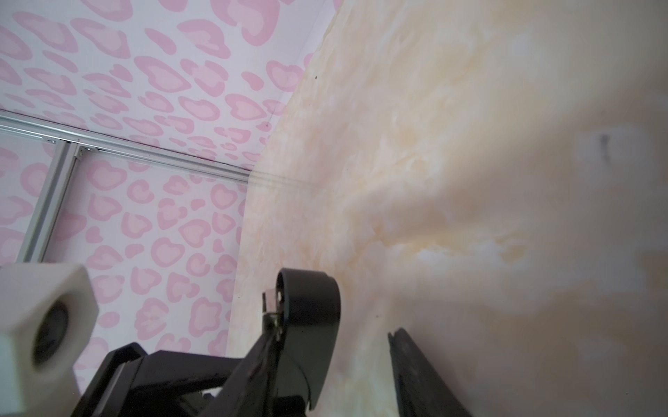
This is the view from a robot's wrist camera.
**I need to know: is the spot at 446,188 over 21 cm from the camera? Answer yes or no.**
no

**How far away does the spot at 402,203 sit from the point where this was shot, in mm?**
Its depth is about 116 mm.

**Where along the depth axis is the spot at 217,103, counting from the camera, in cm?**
Approximately 43.8 cm.

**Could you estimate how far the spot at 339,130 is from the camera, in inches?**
Approximately 7.5 in.

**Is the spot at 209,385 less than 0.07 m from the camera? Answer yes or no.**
no

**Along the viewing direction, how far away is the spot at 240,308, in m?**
Looks like 0.460 m.

